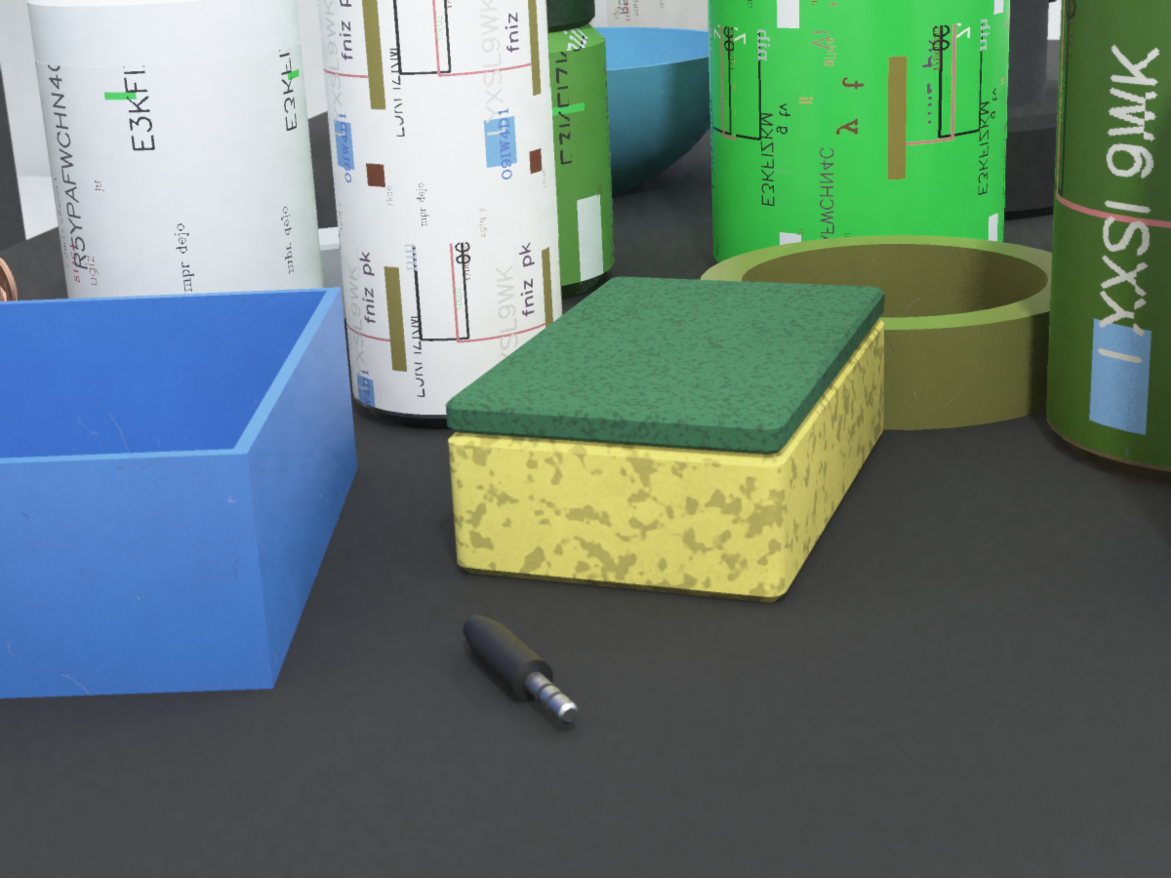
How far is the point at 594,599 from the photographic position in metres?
0.339

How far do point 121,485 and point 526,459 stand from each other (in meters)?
0.077

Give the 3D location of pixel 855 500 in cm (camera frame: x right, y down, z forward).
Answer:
(5.6, 1.3, 38.0)

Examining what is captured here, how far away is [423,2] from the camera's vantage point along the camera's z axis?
40.2 centimetres

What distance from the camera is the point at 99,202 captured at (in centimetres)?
45.1

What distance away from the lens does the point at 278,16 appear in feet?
1.490

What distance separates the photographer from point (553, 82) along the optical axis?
52.3 cm

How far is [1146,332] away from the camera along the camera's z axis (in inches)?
14.62

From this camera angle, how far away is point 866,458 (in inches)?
15.68

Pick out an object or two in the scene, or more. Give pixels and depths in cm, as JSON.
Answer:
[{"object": "sponge", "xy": [670, 436], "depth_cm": 32.7}]

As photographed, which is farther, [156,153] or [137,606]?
[156,153]

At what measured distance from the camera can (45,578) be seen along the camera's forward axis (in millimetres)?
303

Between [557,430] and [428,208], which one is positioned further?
[428,208]

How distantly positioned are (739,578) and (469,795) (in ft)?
0.261

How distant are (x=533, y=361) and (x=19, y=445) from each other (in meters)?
0.127

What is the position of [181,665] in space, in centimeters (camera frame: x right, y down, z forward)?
(-6.8, 3.8, 30.8)

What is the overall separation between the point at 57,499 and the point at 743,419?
0.386 feet
